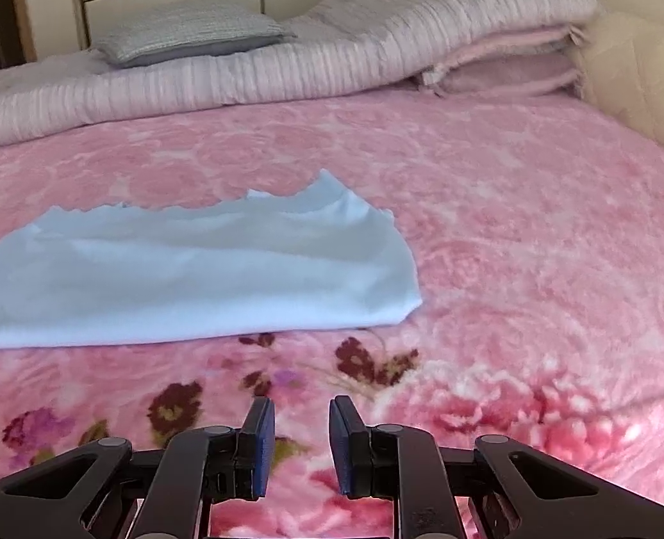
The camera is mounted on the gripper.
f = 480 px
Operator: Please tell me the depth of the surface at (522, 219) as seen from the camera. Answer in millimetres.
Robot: 561 millimetres, roughly.
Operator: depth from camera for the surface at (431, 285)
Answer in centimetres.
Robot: Depth: 44.8 centimetres.
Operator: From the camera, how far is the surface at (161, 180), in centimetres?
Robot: That's 66.7 centimetres.
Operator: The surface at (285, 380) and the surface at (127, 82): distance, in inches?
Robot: 30.1 inches
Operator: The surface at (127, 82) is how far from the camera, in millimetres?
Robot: It's about 840 millimetres away.
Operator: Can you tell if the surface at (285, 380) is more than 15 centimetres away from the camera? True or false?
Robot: true
